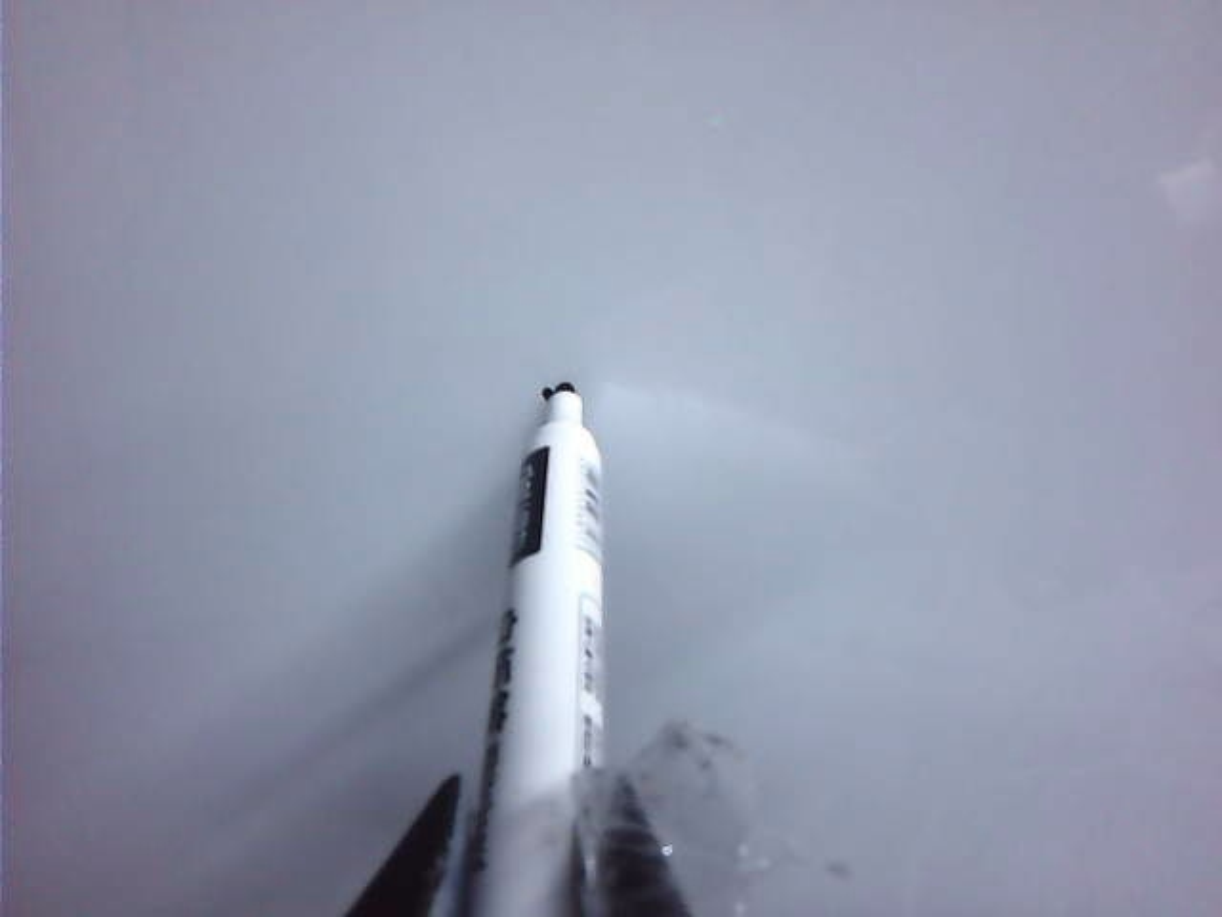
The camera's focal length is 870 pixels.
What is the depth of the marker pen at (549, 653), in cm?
11.4
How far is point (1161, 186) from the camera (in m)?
0.131
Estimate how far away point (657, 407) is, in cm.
16.9
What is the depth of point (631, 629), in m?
0.177
